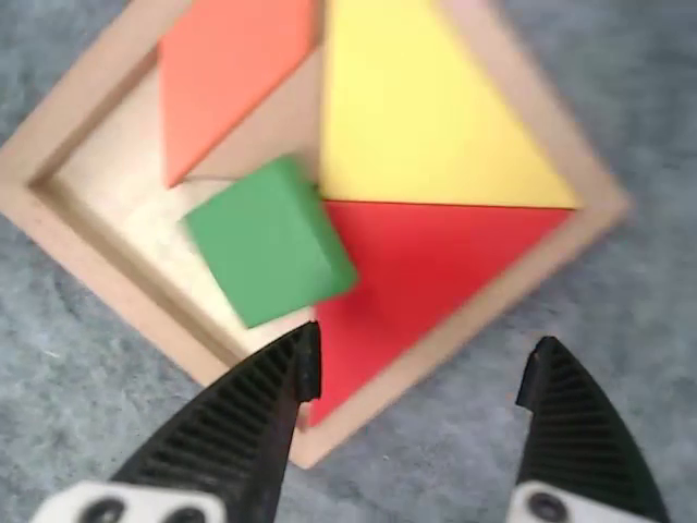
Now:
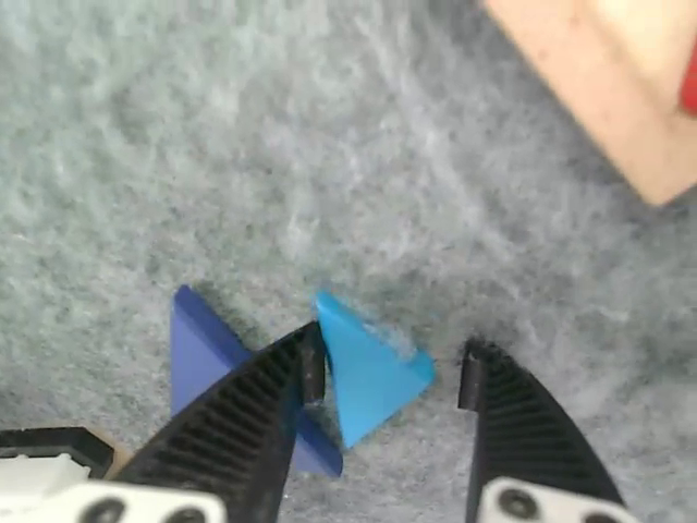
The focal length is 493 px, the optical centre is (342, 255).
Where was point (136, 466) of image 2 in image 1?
on the gripper
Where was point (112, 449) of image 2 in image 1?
out of view
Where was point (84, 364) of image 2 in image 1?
out of view
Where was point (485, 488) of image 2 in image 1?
on the gripper
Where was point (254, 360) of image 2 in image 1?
on the gripper
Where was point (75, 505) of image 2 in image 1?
on the gripper
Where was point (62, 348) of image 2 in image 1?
out of view
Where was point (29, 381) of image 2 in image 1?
out of view
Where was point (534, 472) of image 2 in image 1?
on the gripper
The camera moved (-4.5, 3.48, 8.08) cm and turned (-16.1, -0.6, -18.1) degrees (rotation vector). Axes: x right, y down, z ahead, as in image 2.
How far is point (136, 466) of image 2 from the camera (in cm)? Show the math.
In image 1: it moves with the camera, so can't triangulate
Estimated depth ≈ 7.9 cm
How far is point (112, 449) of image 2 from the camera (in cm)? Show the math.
In image 1: out of view, so can't triangulate
Estimated depth ≈ 15.3 cm
